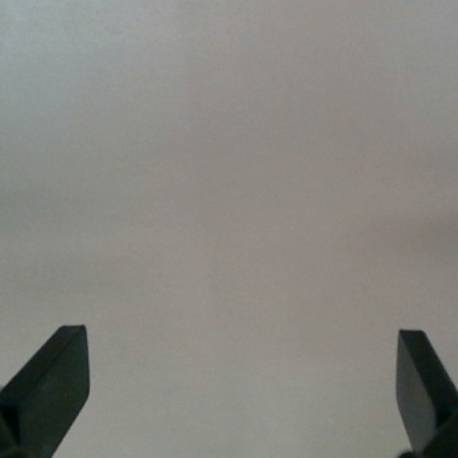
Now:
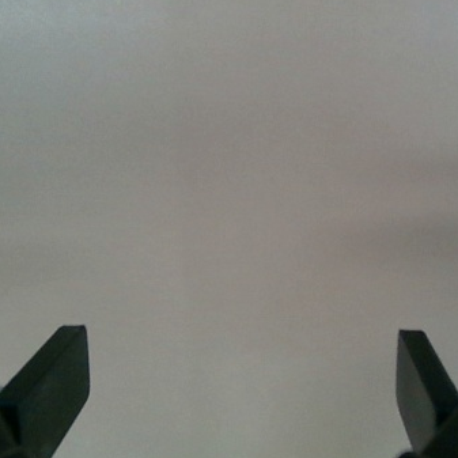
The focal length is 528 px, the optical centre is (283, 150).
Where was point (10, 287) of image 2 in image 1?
[43, 301]
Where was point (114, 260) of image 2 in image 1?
[140, 271]
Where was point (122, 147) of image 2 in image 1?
[142, 160]
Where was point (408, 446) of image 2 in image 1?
on the gripper
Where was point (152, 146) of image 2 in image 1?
[170, 157]
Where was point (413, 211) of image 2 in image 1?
[437, 211]
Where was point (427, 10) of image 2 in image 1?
[439, 4]
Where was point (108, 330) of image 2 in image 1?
[138, 341]
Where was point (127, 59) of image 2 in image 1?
[140, 73]
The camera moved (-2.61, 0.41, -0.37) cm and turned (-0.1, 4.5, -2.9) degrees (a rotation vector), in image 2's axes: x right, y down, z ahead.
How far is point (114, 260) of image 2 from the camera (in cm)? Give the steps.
Same point in image 1: (140, 271)
Lens distortion: small
Without the rotation = (140, 271) rotated by (0.1, -4.5, 2.9) degrees = (88, 264)
Parallax in x = 88 - 114 = -26 px
Pixels from centre = 88 - 283 = -195 px
Depth = (focal length · move right - pixels from centre · move ahead) / parallax = (528 · (-2.61) - (-195) · (-0.37)) / (-26) = (-1378.08 - 72.15) / (-26) = -1450.23 / (-26) = 55.8 cm
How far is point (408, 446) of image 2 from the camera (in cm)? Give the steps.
Same point in image 1: it moves with the camera, so can't triangulate
Depth ≈ 61.7 cm
